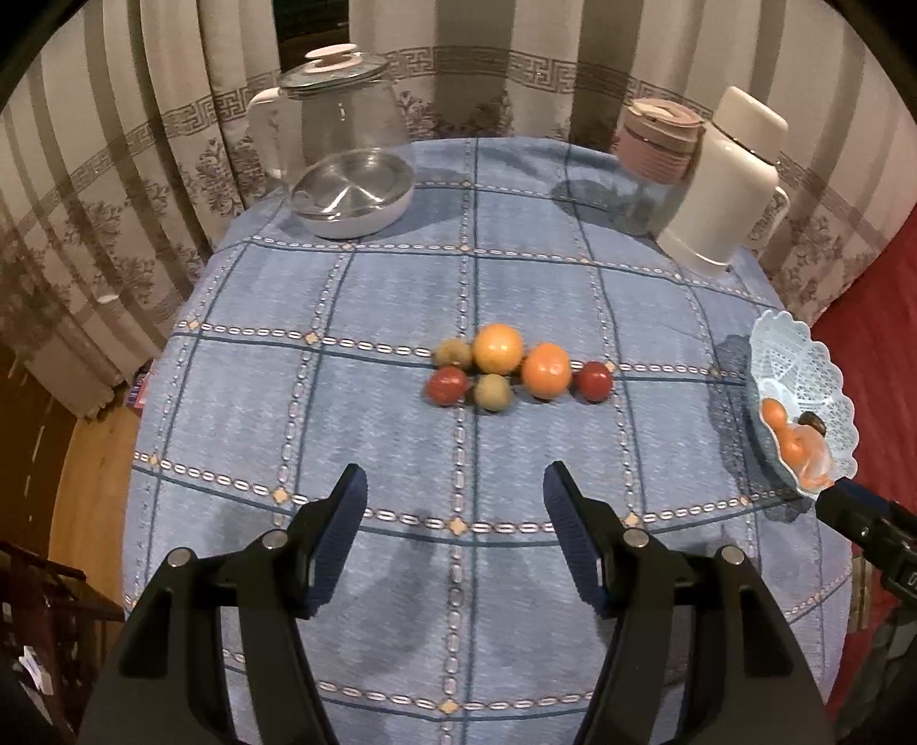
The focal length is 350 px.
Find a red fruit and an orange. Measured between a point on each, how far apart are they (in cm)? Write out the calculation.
Red fruit: at (447, 386), depth ≈ 24.8 cm
Orange: at (498, 348), depth ≈ 25.1 cm
Offset in the image plane ≈ 4.5 cm
Depth offset = 25.1 − 24.8 = 0.3 cm
Distance = √(offset in the image plane² + depth offset²) = √(4.5² + 0.3²) = 4.5 cm
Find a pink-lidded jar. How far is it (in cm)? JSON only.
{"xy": [657, 133], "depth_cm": 24.7}
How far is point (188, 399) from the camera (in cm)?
23.5
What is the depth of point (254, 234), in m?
0.336
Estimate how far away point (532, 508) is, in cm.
22.5
